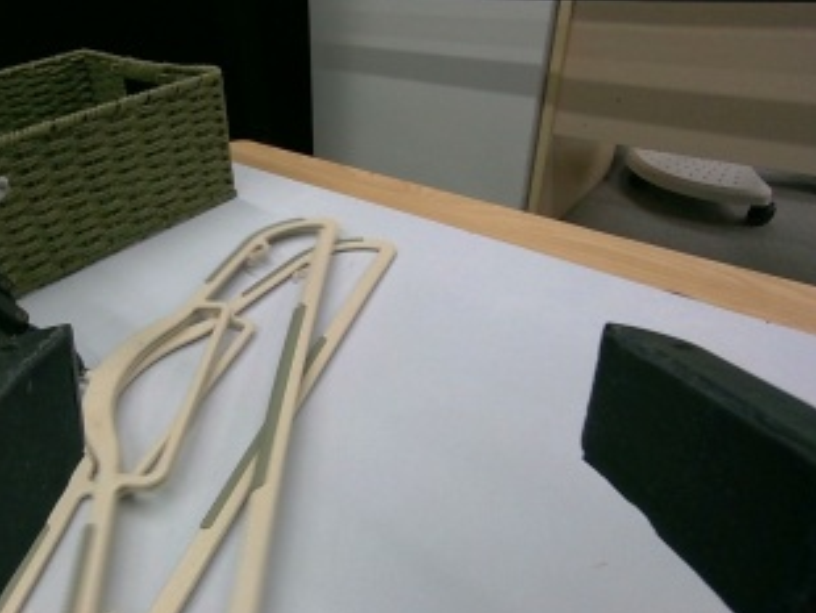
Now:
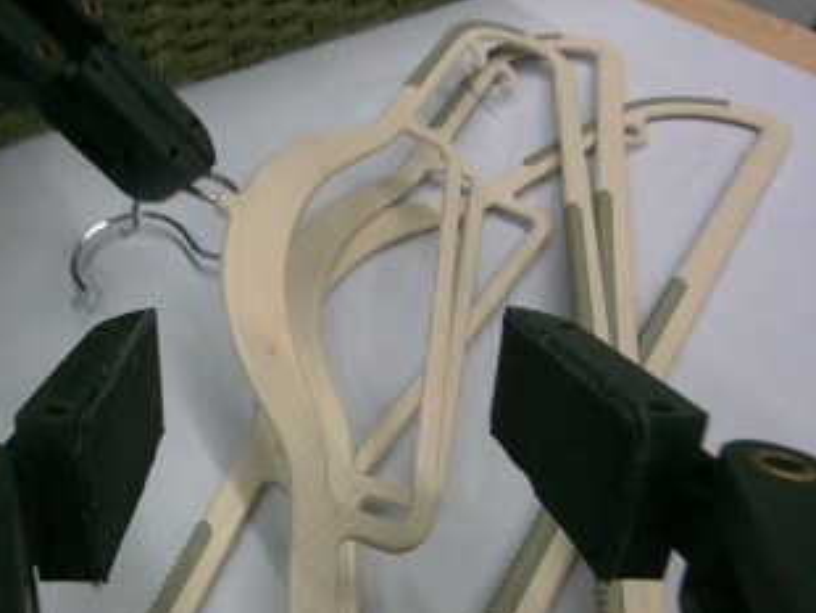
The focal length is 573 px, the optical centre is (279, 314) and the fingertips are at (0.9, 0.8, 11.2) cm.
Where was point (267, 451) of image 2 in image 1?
[83, 479]
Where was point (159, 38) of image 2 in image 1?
[7, 266]
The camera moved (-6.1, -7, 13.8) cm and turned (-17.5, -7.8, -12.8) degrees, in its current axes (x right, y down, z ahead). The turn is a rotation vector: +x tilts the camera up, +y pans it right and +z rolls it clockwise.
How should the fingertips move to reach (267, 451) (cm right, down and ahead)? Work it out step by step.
Match in image 1: (83, 479)
Lens distortion: small
Without the rotation = (83, 479) rotated by (17.5, 7.8, 12.8) degrees = (160, 263)
Parallax in y = 263 - 451 = -188 px
Pixels from centre = 263 - 314 = -51 px
Depth = (focal length * move down - pixels from centre * move ahead) / parallax = (573 * (-7) - (-51) * 13.8) / (-188) = (-4011 - (-703.8)) / (-188) = -3307.2 / (-188) = 17.6 cm
Right of the camera = (x - centre x) * depth / focal length = (267 - 279) * 17.6 / 573 = -0.4 cm
Down from the camera = (y - centre y) * depth / focal length = (451 - 314) * 17.6 / 573 = 4.2 cm
Offset = (right, down, depth) - fingertips = (-0.4, 4.2, 17.6) - (0.9, 0.8, 11.2) = (-1.3, 3.4, 6.4) cm
Would the fingertips close on that exact spot? no
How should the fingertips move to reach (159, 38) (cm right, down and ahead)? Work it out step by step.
Match in image 1: (7, 266)
Lens distortion: small
Without the rotation = (7, 266) rotated by (17.5, 7.8, 12.8) degrees = (115, 33)
Parallax in x = 115 - 159 = -44 px
Pixels from centre = 115 - 279 = -164 px
Depth = (focal length * move right - pixels from centre * move ahead) / parallax = (573 * (-6.1) - (-164) * 13.8) / (-44) = (-3495.3 - (-2263.2)) / (-44) = -1232.1 / (-44) = 28.0 cm
Right of the camera = (x - centre x) * depth / focal length = (159 - 279) * 28.0 / 573 = -5.9 cm
Down from the camera = (y - centre y) * depth / focal length = (38 - 314) * 28.0 / 573 = -13.5 cm
Offset = (right, down, depth) - fingertips = (-5.9, -13.5, 28.0) - (0.9, 0.8, 11.2) = (-6.8, -14.3, 16.8) cm
Would the fingertips close on that exact spot? no
